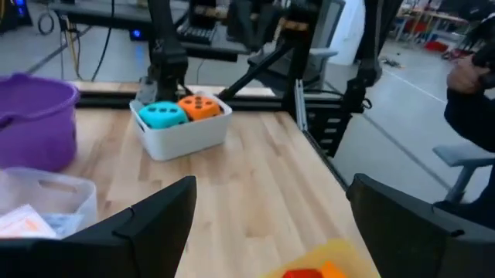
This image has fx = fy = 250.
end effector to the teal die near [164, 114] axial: 40 cm
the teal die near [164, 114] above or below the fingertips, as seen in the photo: above
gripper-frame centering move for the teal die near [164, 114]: 18 cm left, then 7 cm down
